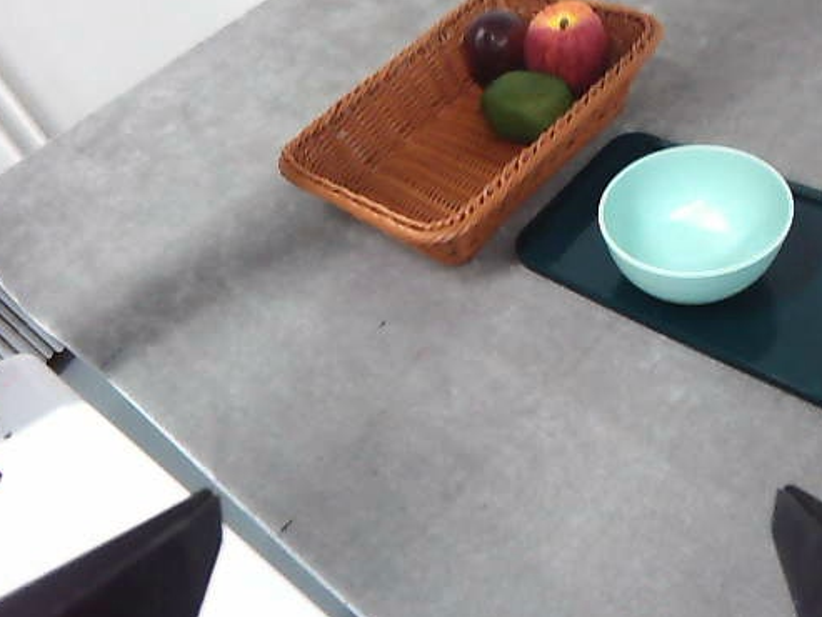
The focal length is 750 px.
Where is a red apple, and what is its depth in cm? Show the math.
Location: (567, 42)
Opposite edges: (530, 22), (606, 61)
Apparent span = sqrt((606 - 530)^2 + (61 - 22)^2) = 85 px
True span ≈ 6.9 cm
Depth = focal length * true span / apparent span = 750 * 6.9 / 85 = 60.9 cm
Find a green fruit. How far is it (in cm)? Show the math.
Location: (522, 100)
Opposite edges: (494, 128), (552, 76)
Apparent span = sqrt((552 - 494)^2 + (128 - 76)^2) = 78 px
True span ≈ 6.0 cm
Depth = focal length * true span / apparent span = 750 * 6.0 / 78 = 57.7 cm
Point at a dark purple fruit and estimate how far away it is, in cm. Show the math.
Location: (492, 42)
Opposite edges: (466, 57), (525, 29)
Apparent span = sqrt((525 - 466)^2 + (57 - 29)^2) = 65 px
True span ≈ 5.5 cm
Depth = focal length * true span / apparent span = 750 * 5.5 / 65 = 63.5 cm
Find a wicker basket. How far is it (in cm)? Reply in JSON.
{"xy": [404, 154], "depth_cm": 64.6}
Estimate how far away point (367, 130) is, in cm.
62.8
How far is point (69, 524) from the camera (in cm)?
48.0
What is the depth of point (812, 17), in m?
0.679
